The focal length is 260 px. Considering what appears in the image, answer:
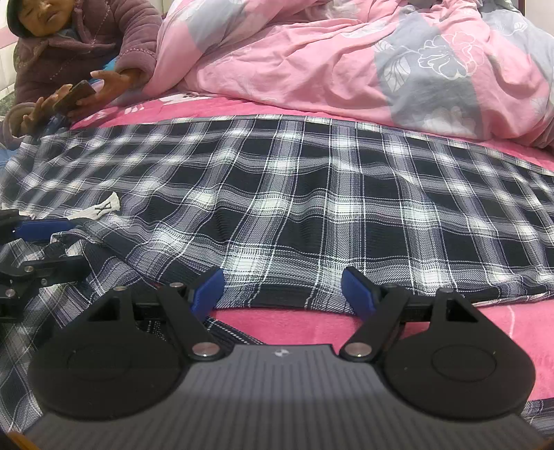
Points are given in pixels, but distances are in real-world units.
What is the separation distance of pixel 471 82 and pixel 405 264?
297mm

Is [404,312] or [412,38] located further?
[412,38]

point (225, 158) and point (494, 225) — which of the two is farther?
point (225, 158)

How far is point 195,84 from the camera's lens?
470 millimetres

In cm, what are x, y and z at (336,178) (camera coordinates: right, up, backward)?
(4.8, 3.9, -22.7)

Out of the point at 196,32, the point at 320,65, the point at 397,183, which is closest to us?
the point at 397,183

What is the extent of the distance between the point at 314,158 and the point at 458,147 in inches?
8.31

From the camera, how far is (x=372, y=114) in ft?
1.008

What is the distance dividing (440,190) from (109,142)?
48.4cm

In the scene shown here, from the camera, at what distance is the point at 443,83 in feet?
0.842

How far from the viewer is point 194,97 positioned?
0.467m

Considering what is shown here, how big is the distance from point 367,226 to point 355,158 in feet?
0.351

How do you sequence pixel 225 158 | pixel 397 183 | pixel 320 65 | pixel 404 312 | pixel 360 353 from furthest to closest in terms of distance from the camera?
pixel 320 65 → pixel 225 158 → pixel 397 183 → pixel 404 312 → pixel 360 353

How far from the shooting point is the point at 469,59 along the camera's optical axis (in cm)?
24.1

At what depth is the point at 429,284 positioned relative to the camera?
134 mm

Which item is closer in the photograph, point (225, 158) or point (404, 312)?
point (404, 312)

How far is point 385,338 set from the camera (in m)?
0.064

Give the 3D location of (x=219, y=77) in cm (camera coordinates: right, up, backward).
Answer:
(-12.2, 27.5, -42.8)

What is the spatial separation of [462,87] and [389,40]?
175 mm

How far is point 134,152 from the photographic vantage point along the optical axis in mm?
315

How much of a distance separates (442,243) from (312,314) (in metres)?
0.110

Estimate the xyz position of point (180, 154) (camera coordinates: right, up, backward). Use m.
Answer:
(-0.125, 0.082, -0.292)

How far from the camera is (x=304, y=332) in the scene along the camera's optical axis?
0.396 feet
